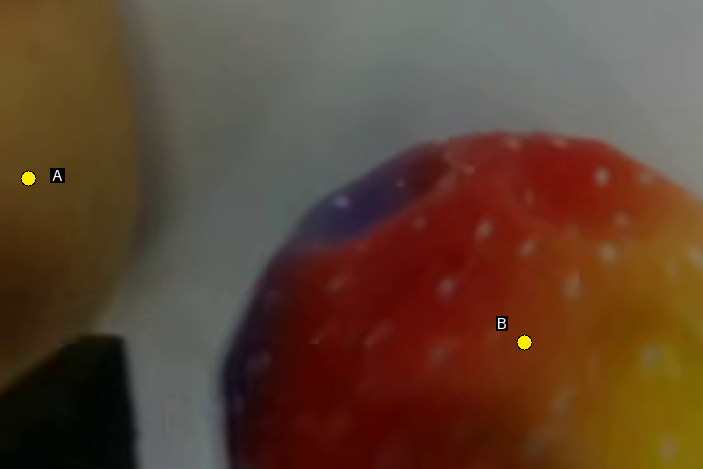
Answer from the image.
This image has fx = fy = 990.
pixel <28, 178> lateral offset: Left 2.0 inches
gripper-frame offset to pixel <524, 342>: Right 0.0 inches, up 0.9 inches, back 0.9 inches
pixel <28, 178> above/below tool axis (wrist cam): Up 1.3 inches
